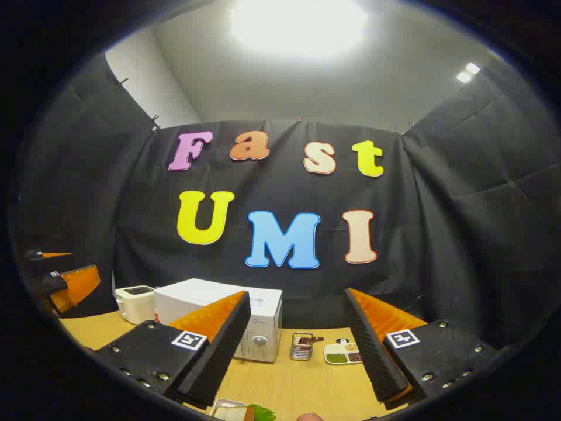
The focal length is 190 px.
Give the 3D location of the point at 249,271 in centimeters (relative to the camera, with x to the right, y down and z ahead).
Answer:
(-15.1, 32.6, 84.3)

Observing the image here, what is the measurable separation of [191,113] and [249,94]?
3.043 feet

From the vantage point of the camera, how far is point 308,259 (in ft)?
2.797

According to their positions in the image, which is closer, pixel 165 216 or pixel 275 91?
pixel 165 216

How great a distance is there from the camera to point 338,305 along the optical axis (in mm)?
760

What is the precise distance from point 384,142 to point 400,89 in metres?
1.347

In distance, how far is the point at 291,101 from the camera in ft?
6.882

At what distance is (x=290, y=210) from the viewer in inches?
36.80

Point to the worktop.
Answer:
(295,386)

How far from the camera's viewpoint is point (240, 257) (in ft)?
2.837

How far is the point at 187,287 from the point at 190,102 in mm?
2773

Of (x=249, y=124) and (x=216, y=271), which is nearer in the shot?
(x=216, y=271)

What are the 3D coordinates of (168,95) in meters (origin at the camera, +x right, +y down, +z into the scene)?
(-1.531, -1.706, 1.677)

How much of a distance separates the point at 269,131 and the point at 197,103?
6.592ft

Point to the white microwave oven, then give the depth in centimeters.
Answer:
(262, 321), 42.9 centimeters

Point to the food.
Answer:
(245, 413)

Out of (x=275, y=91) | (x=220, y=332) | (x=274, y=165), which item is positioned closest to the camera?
(x=220, y=332)

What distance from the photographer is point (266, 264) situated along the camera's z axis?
33.54 inches

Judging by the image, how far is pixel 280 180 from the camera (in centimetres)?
98.8

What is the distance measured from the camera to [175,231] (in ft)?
2.947
